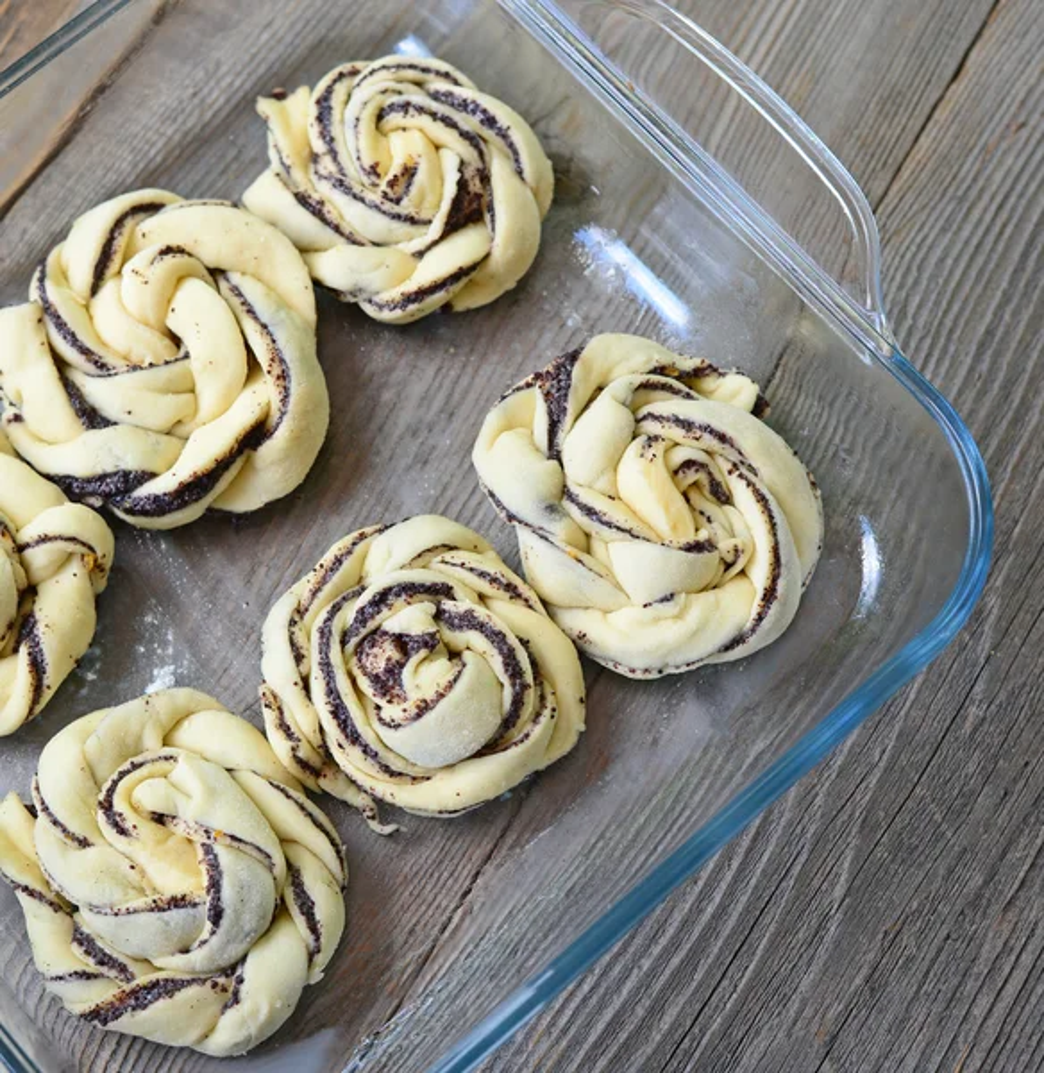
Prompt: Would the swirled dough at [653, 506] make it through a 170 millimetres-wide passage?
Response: yep

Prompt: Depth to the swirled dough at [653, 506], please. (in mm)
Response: Estimated at 487 millimetres.

